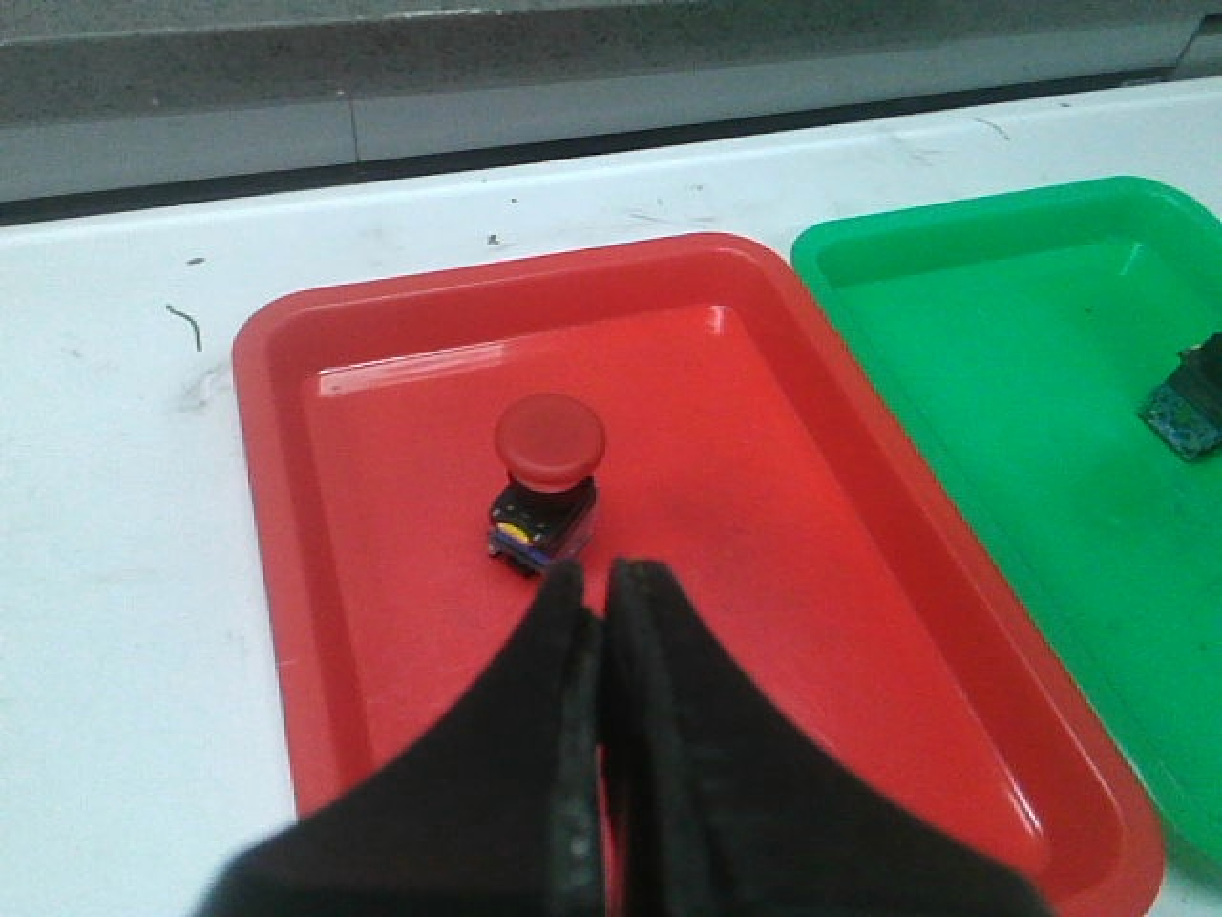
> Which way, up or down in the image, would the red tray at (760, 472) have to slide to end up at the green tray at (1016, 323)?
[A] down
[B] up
B
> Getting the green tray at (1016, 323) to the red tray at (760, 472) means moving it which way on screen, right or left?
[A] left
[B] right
A
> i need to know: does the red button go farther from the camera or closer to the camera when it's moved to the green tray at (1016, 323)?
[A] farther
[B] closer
A
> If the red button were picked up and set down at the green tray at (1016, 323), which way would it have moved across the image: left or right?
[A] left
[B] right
B
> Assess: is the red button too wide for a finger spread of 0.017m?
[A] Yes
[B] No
A
